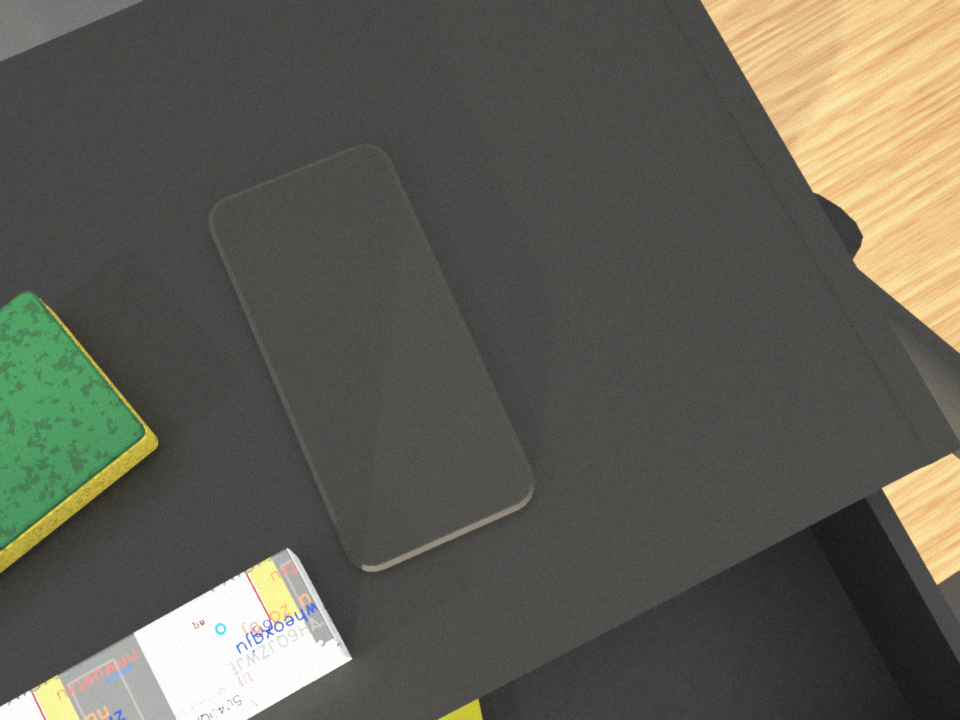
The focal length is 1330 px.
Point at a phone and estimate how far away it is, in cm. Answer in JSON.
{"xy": [371, 357], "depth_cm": 50.8}
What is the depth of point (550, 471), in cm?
50.9
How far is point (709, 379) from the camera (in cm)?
52.0
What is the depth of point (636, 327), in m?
0.52
